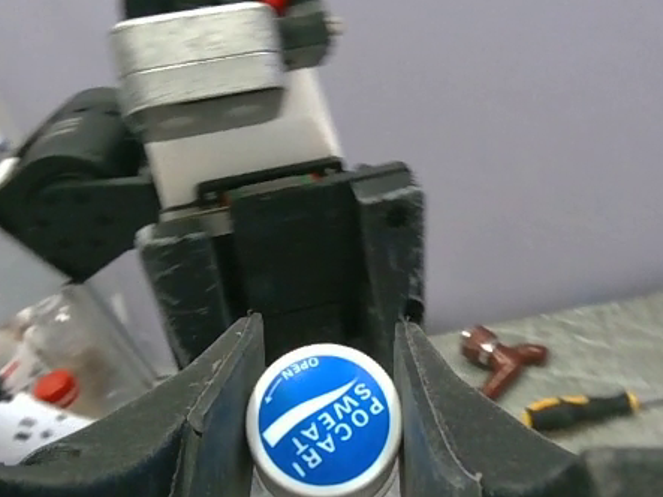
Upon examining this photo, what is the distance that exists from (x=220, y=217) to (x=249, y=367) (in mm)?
93

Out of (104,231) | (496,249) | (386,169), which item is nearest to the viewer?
(386,169)

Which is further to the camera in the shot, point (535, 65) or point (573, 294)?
point (573, 294)

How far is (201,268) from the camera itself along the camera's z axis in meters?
0.198

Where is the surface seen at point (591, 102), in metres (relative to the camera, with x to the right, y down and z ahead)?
(0.239, -0.134, 0.588)

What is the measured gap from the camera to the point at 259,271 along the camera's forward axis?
8.59 inches

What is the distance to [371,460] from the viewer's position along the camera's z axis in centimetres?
11.2

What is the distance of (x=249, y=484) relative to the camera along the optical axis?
125 millimetres

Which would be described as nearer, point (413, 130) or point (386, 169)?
point (386, 169)

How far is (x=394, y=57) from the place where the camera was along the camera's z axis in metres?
0.575

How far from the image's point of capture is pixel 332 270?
0.734 feet

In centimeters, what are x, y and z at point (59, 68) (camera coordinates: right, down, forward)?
(-25.4, -16.8, 61.4)

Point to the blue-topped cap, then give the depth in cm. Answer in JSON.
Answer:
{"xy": [322, 436], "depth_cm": 11.4}

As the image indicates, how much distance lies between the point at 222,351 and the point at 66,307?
2.214 ft

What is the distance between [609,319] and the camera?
68.5cm

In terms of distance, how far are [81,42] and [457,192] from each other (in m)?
0.381

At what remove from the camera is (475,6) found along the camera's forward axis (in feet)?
1.786

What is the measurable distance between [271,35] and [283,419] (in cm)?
10.1
